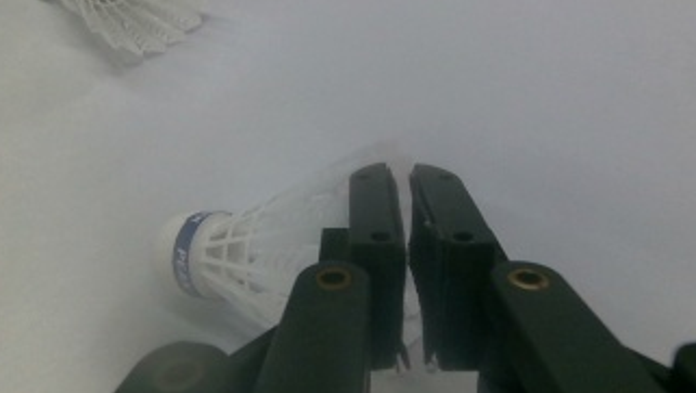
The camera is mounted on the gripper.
Operator: Along the viewing direction, how far away is pixel (120, 140) (centimeters)? Just the number.
Robot: 19.3
Operator: How far away from the viewer does pixel (96, 57) sit (centimeters)? Just the number.
Robot: 22.7
Operator: need distance pixel (237, 90) to pixel (580, 281)
Use centimeters. Just the number.
Robot: 15.5
